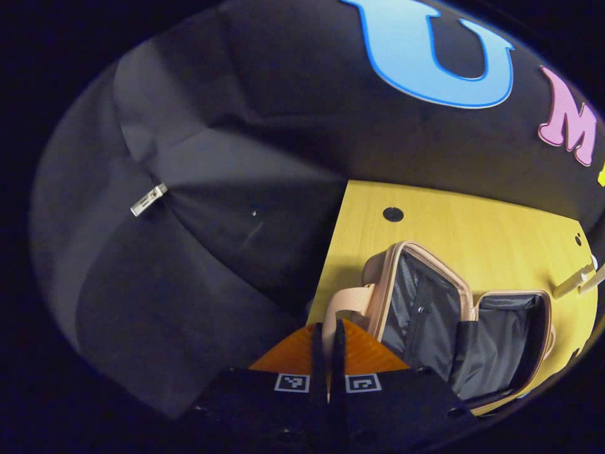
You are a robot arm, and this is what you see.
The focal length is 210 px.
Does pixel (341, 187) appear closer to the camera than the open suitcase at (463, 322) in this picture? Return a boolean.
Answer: False
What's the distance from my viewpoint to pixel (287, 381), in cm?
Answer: Maybe 6.1cm.
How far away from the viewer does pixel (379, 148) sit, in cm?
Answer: Around 41.8cm.
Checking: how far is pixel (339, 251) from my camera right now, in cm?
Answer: Its depth is about 46.0cm.
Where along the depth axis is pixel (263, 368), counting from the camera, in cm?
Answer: Somewhere near 7.5cm.
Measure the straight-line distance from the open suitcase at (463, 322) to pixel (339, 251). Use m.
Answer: approx 0.317m
